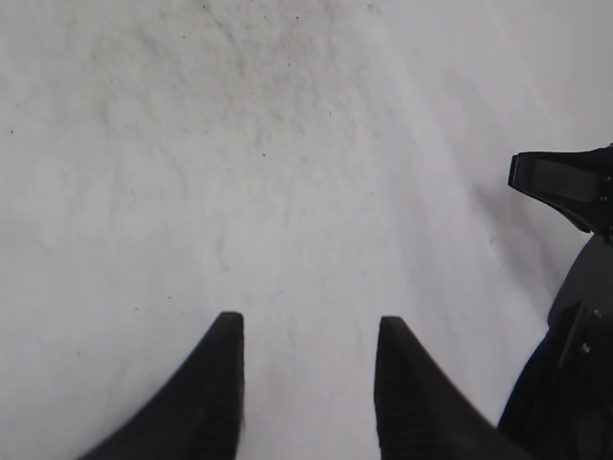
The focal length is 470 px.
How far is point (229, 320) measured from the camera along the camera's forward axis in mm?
111

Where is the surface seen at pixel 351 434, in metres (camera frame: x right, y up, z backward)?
(0.019, -0.093, -0.198)

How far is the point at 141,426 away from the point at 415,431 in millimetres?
47

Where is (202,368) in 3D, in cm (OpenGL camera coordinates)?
(-2.0, -3.0, -9.1)

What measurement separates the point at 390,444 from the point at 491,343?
20.1 centimetres

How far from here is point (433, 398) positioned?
0.09 metres

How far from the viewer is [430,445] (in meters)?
0.08

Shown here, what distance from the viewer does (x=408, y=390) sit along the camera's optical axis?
0.298 feet

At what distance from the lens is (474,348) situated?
0.885 feet

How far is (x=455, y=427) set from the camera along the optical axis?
0.257ft

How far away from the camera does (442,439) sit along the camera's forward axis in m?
0.07

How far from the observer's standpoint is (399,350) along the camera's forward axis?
0.10 m

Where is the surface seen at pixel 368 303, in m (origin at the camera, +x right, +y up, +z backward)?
(0.030, -0.046, -0.231)

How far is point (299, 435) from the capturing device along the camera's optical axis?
18.2 cm

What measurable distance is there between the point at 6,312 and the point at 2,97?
76 mm

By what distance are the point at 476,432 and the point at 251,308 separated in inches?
4.81
